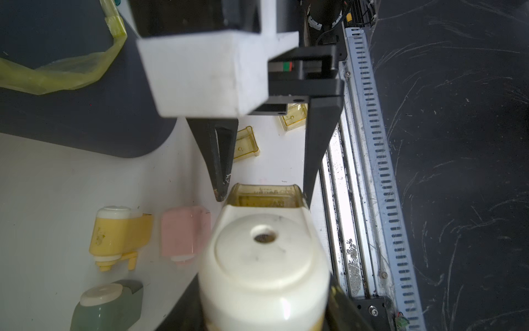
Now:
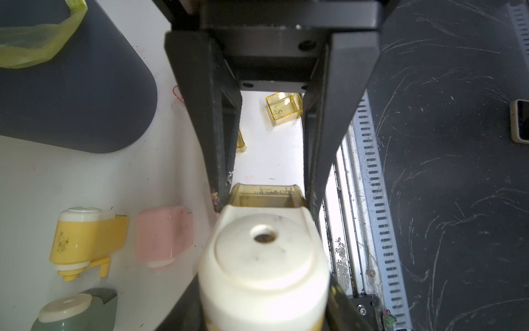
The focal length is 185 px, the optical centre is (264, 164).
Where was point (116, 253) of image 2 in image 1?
[142, 249]
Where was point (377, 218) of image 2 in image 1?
[389, 221]
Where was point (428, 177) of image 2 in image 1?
[442, 180]
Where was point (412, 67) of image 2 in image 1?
[424, 70]
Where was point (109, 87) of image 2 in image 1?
[140, 99]
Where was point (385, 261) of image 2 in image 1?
[398, 264]
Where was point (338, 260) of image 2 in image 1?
[349, 261]
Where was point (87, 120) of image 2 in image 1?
[121, 129]
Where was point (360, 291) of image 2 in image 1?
[372, 293]
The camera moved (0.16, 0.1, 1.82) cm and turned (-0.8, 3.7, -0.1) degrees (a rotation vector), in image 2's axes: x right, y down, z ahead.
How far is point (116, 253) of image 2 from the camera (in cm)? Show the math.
Match in image 1: (142, 249)
Lens distortion: small, but non-square pixels can throw off triangulation
Estimated depth: about 30.7 cm
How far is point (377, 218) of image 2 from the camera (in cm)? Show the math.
Match in image 1: (389, 221)
Lens distortion: small
Without the rotation = (389, 221) rotated by (0.8, -3.7, 0.1) degrees = (372, 216)
Parallax in x = 372 - 377 = -5 px, too small to triangulate
Estimated depth: about 32.3 cm
